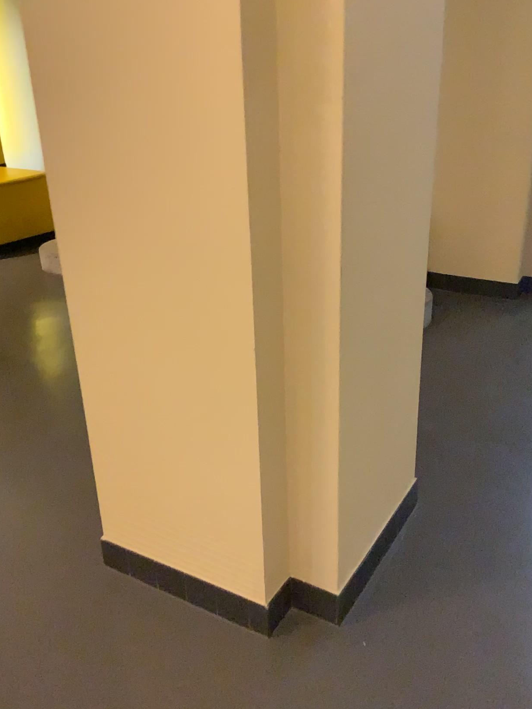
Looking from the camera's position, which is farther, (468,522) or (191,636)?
(468,522)

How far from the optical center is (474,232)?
376 cm

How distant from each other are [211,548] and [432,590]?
0.62 meters

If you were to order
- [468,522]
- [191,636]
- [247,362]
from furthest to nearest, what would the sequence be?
[468,522]
[191,636]
[247,362]

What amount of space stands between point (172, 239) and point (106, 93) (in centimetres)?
32

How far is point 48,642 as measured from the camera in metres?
1.76

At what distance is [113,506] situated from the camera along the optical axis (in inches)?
74.1

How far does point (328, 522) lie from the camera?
1.67 metres

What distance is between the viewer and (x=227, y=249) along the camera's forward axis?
1.36m

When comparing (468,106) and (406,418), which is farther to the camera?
(468,106)

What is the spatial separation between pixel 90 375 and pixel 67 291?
0.72ft

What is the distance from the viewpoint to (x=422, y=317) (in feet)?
7.14

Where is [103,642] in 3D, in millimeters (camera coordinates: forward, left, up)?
(1760, 406, -720)

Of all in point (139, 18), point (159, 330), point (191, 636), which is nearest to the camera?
point (139, 18)

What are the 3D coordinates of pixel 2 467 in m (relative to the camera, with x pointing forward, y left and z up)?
(2.49, 0.94, -0.40)

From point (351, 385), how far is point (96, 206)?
2.29ft

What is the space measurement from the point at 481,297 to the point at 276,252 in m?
2.68

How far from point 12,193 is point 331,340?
13.1ft

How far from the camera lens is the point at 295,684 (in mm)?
1635

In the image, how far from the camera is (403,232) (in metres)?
1.70

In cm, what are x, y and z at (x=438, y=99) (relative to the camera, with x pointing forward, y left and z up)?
(348, -88, 130)

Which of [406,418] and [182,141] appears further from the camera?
[406,418]

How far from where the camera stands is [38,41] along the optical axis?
1.40 meters
